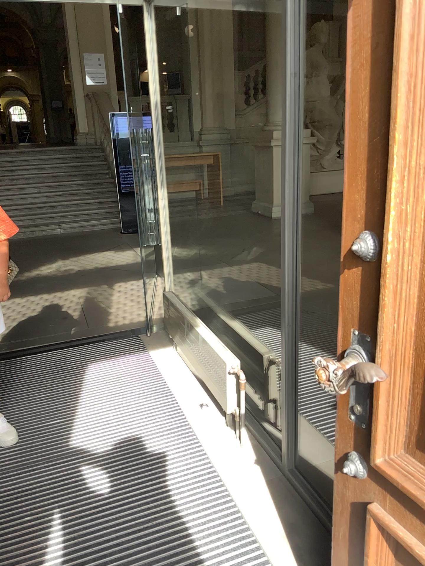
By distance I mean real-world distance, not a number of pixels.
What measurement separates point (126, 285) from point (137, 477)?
2.86 m

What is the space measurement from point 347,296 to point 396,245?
8.7 inches

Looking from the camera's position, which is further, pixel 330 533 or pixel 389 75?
pixel 330 533

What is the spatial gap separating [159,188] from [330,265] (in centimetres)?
231

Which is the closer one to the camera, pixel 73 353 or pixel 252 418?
pixel 252 418

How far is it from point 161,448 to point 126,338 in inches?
55.6

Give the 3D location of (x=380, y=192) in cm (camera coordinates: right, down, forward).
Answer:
(31, -16, 88)

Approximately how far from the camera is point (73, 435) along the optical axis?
95.0 inches

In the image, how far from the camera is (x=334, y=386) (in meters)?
0.99

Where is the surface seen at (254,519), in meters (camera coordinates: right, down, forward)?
(0.17, 0.95, 1.83)

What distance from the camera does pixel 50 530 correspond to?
184 centimetres

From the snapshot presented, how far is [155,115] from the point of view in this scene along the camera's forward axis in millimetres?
3205

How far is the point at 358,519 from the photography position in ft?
3.65

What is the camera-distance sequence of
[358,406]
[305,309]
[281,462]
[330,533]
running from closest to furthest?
[358,406] → [330,533] → [281,462] → [305,309]

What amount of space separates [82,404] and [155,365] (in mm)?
594

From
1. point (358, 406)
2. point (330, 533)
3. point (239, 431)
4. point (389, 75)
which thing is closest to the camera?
point (389, 75)

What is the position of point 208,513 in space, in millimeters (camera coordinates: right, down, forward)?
(-14, 944, 1881)

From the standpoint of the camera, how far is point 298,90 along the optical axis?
5.23ft

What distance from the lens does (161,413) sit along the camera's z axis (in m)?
2.58

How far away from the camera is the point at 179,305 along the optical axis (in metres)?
3.00

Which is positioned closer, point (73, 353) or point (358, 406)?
point (358, 406)

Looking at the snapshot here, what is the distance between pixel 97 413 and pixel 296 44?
6.78 feet

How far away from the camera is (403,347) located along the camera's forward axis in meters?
0.90
